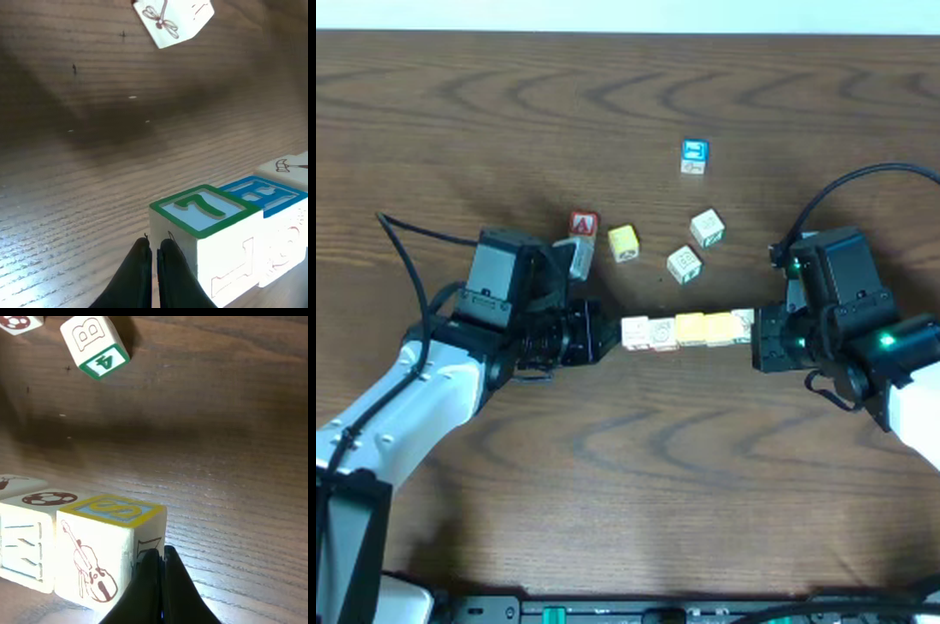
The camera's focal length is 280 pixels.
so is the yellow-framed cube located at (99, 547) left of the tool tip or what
Yes.
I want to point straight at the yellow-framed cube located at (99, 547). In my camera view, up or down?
up
